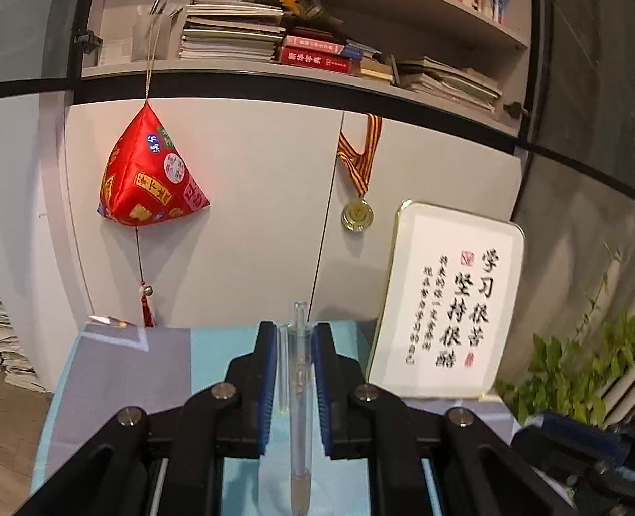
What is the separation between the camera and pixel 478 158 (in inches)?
24.64

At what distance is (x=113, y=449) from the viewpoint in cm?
4.8

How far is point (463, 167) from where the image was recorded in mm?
629

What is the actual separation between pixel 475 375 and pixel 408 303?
0.152 m

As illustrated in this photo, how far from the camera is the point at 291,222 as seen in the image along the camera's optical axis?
59.3 cm

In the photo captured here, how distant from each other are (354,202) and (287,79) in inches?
10.55

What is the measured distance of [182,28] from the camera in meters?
0.421

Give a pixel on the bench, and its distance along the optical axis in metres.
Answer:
[136,374], 0.311 metres

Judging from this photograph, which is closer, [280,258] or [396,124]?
[396,124]

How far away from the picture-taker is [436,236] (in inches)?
13.63

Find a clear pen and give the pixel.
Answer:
(299,409)

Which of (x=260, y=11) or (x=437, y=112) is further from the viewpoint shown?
(x=437, y=112)

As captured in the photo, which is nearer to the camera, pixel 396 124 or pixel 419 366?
pixel 419 366

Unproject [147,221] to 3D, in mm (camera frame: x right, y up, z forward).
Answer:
(-254, 55, 409)

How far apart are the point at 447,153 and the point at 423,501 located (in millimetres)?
677

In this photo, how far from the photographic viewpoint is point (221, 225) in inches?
22.04

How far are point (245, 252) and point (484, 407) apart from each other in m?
0.504

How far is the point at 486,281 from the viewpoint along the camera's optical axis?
351 millimetres

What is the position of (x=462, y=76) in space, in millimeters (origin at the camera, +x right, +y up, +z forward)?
(383, 464, 634)
